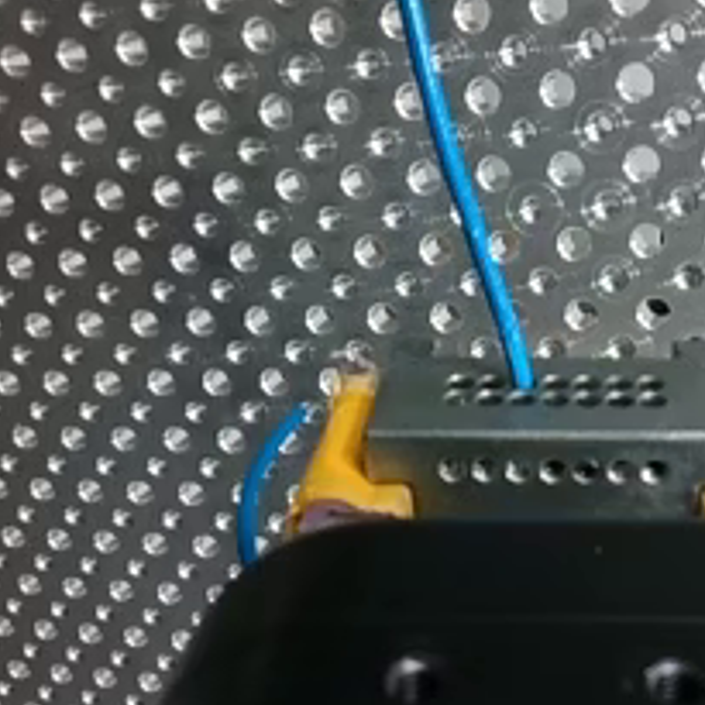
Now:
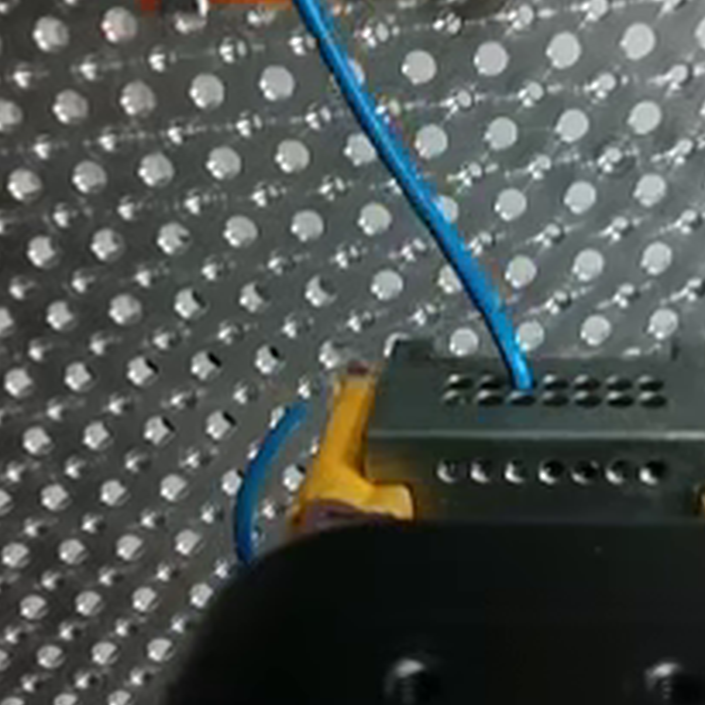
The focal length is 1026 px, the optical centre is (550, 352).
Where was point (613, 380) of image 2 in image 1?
on the gripper
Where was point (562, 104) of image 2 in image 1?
out of view
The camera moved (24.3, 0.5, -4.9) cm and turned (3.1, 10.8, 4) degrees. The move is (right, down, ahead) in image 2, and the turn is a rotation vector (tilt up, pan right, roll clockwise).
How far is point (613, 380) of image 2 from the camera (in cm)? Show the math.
In image 1: it moves with the camera, so can't triangulate
Depth by eye ≈ 12.7 cm
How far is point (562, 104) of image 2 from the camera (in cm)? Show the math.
In image 1: out of view, so can't triangulate
Depth by eye ≈ 28.7 cm
